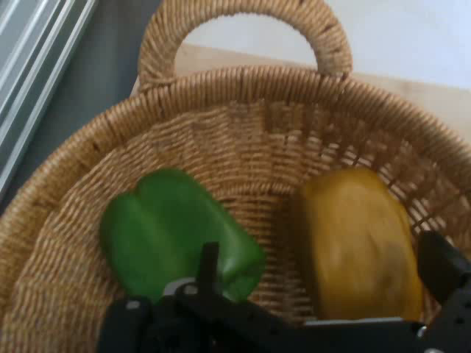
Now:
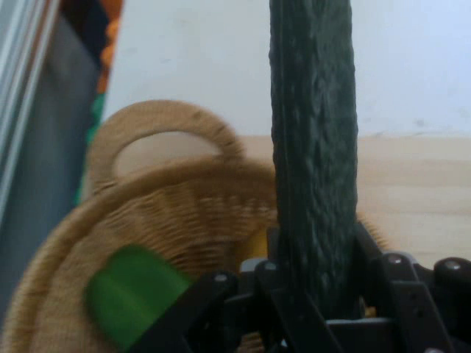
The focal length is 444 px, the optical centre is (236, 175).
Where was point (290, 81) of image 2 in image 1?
out of view
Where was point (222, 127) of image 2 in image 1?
[333, 24]
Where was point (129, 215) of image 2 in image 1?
[177, 133]
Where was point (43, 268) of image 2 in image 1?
[58, 174]
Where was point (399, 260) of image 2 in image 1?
out of view
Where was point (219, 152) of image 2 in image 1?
[316, 64]
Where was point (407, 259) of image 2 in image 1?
out of view
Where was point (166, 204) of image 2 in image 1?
[226, 131]
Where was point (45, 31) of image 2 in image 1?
out of view
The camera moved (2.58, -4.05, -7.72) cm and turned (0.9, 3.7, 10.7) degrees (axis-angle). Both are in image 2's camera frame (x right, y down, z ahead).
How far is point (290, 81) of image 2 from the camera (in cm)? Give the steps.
In image 1: out of view, so can't triangulate
Estimated depth ≈ 14.3 cm
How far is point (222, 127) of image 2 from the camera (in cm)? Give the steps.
In image 1: (333, 24)
Lens distortion: small
Corrected for the turn = (333, 24) rotated by (-0.9, -3.7, -10.7) degrees = (275, 21)
Parallax in y = 21 - 127 = -106 px
Pixels from centre = 21 - 175 = -154 px
Depth = (focal length * move down - pixels from centre * move ahead) / parallax = (444 * (-4.05) - (-154) * (-7.72)) / (-106) = (-1798.2 - 1188.88) / (-106) = -2987.08 / (-106) = 28.2 cm
